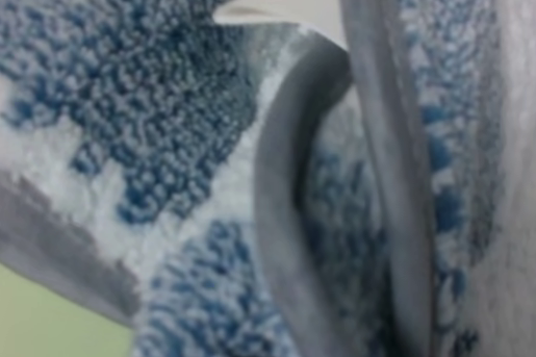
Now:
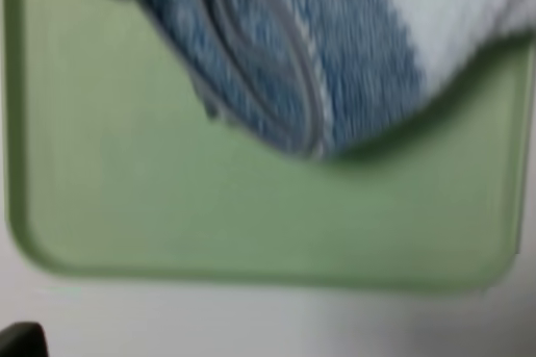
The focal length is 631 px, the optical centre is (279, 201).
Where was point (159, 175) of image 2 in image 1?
out of view
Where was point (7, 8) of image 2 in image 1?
out of view
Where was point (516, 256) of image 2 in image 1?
out of view
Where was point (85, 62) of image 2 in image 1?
out of view
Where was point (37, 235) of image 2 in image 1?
out of view
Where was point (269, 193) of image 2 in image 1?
out of view
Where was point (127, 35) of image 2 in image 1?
out of view
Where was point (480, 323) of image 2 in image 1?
out of view
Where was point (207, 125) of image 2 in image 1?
out of view
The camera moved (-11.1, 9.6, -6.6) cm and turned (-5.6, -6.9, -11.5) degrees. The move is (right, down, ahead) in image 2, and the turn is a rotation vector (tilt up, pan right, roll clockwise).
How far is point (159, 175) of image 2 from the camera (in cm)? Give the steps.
Match in image 1: out of view, so can't triangulate
Depth by eye ≈ 34.4 cm
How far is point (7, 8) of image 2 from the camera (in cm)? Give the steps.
Match in image 1: out of view, so can't triangulate
Depth by eye ≈ 33.7 cm
